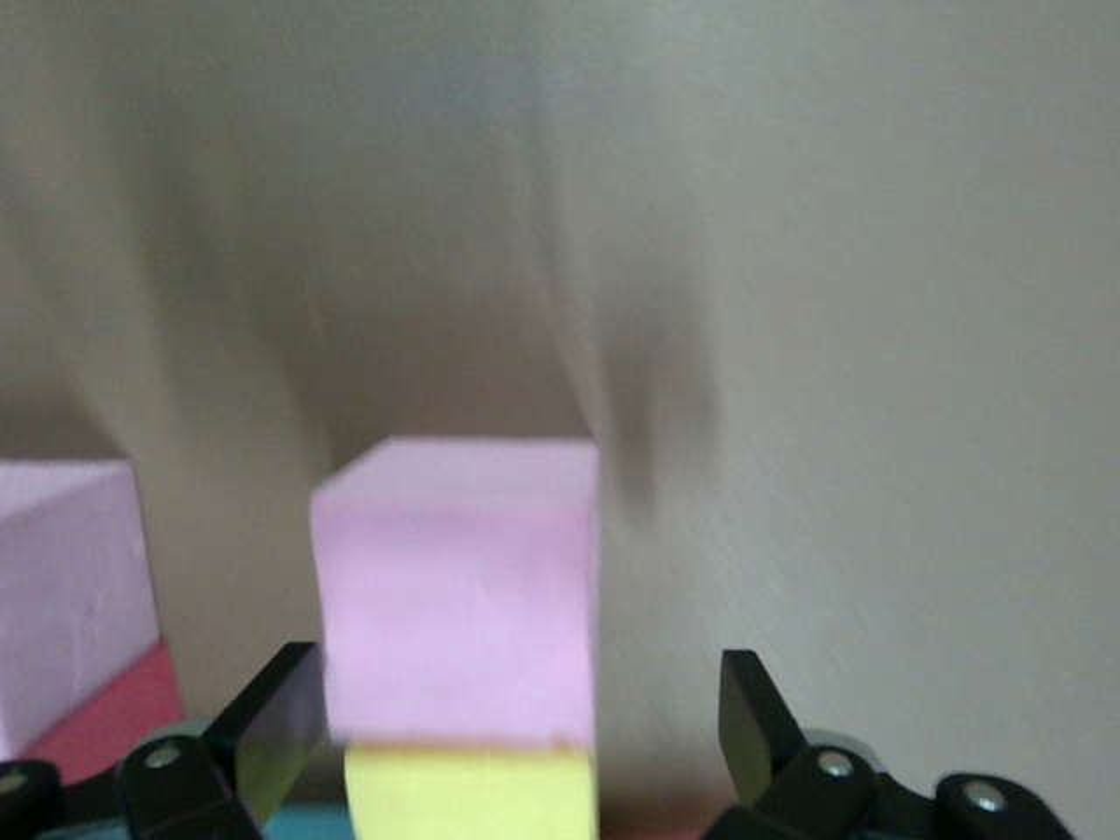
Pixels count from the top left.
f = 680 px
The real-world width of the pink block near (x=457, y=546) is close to 62 mm.
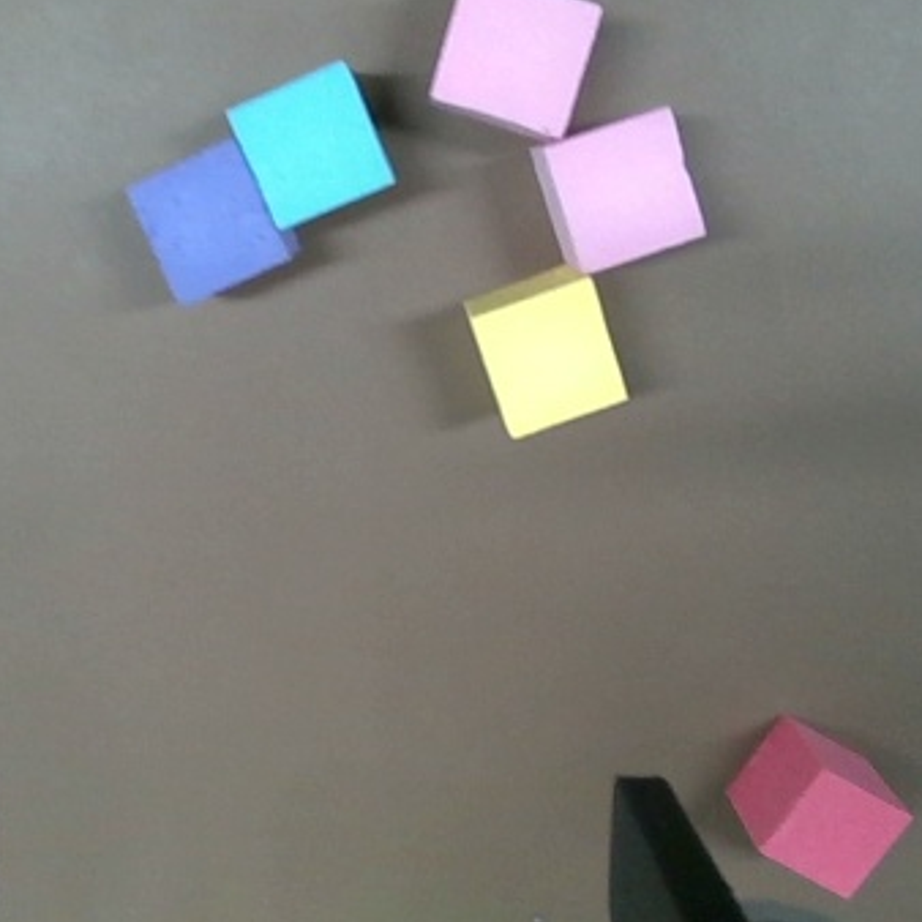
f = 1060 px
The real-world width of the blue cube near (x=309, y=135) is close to 59 mm.
